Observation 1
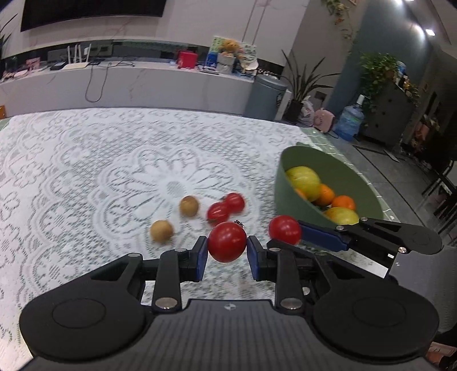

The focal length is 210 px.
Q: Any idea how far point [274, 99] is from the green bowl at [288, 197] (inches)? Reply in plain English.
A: The direct distance between point [274, 99] and the green bowl at [288, 197] works out to 54.5 in.
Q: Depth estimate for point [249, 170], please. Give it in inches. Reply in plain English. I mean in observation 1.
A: The range from the camera to point [249, 170] is 15.8 in.
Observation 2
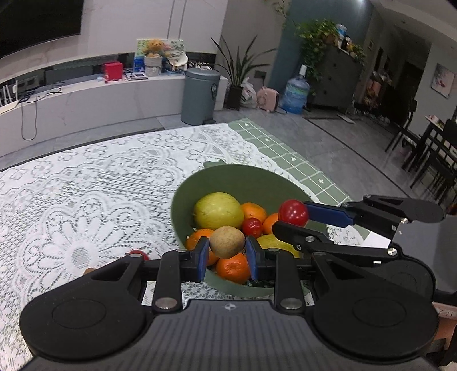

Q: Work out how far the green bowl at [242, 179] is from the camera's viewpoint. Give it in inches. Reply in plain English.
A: The green bowl at [242, 179] lies at roughly 12.8 in from the camera.
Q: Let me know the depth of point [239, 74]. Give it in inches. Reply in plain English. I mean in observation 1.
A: By my estimate, point [239, 74] is 63.0 in from the camera.
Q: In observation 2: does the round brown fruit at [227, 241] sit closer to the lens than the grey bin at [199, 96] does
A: yes
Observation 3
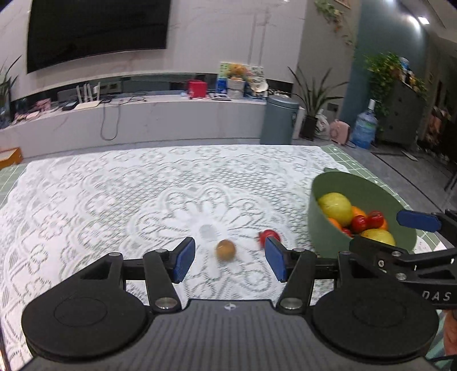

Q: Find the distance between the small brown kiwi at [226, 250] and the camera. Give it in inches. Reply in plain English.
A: The small brown kiwi at [226, 250] is at a depth of 10.4 in.
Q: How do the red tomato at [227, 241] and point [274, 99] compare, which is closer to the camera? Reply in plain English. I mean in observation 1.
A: Between the red tomato at [227, 241] and point [274, 99], the one closer to the camera is the red tomato at [227, 241].
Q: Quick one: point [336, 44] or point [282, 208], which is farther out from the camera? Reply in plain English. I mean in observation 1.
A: Seen from the camera, of point [282, 208] and point [336, 44] the further one is point [336, 44].
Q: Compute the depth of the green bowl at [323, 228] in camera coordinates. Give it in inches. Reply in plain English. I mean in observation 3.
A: Looking through the camera, the green bowl at [323, 228] is about 9.8 in away.
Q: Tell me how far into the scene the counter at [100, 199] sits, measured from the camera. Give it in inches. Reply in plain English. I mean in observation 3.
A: From the lens, the counter at [100, 199] is about 13.2 in away.
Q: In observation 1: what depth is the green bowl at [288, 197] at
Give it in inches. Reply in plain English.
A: The green bowl at [288, 197] is at a depth of 10.5 in.
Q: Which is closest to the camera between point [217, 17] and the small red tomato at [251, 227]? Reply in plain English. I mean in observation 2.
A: Between point [217, 17] and the small red tomato at [251, 227], the one more in the foreground is the small red tomato at [251, 227].
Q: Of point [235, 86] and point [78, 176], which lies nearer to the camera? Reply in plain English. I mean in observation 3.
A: Comparing how far point [235, 86] and point [78, 176] are from the camera, the nearer is point [78, 176].
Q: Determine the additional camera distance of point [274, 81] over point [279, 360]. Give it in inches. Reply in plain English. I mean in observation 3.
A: The distance from the camera to point [274, 81] exceeds that to point [279, 360] by 68.0 in.
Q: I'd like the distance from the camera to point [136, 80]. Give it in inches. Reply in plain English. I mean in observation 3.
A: The depth at point [136, 80] is 57.0 in.
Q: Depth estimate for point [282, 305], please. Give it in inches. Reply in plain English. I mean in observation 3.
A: The z-distance from the camera to point [282, 305] is 2.4 in.
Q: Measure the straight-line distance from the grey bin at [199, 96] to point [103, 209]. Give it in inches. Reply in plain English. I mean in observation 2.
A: A string stretched from the grey bin at [199, 96] to point [103, 209] would measure 50.1 in.
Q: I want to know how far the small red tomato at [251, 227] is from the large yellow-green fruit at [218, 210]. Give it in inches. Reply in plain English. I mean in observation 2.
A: The estimated distance from the large yellow-green fruit at [218, 210] to the small red tomato at [251, 227] is 1.9 in.
